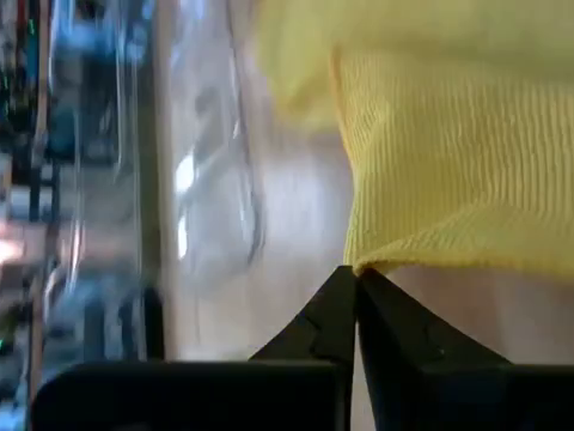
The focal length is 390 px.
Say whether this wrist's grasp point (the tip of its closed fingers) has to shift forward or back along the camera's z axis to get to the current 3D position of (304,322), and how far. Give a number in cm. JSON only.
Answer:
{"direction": "back", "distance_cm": 3.7}

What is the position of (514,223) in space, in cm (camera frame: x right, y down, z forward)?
(6.6, 0.2, 10.5)

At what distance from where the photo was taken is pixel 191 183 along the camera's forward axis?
340 mm

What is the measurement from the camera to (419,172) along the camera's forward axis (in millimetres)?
123

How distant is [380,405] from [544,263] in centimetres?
6.1

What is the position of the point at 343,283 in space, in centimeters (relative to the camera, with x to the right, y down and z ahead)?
(1.4, 1.6, 9.1)

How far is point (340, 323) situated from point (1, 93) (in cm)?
391.6

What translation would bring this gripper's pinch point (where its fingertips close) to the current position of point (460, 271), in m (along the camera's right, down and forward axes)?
(0.039, -0.001, 0.021)

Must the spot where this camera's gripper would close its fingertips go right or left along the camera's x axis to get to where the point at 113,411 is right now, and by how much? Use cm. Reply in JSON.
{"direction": "left", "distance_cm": 3.8}

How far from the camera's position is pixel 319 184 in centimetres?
19.5

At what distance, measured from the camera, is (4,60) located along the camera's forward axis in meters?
3.192

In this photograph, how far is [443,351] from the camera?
5.9 cm

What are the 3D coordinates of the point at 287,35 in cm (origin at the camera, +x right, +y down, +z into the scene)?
(0.1, -10.1, 21.9)

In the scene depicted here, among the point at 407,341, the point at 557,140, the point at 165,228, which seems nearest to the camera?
the point at 407,341

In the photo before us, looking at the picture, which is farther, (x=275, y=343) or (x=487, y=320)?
(x=487, y=320)

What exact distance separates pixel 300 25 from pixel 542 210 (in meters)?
0.160

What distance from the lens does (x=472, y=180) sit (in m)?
0.117

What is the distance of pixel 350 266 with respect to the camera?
0.346 feet

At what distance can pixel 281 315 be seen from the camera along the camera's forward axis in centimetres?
22.1

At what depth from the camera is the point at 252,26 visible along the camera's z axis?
10.09 inches

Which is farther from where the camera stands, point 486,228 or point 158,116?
point 158,116

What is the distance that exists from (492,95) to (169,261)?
33.3cm

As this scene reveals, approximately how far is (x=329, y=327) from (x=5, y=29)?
408.2 cm

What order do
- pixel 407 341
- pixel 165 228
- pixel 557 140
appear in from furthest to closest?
1. pixel 165 228
2. pixel 557 140
3. pixel 407 341

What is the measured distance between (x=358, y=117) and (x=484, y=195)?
0.057 meters

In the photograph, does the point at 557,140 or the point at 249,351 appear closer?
the point at 557,140

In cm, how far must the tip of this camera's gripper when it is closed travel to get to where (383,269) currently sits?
0.9
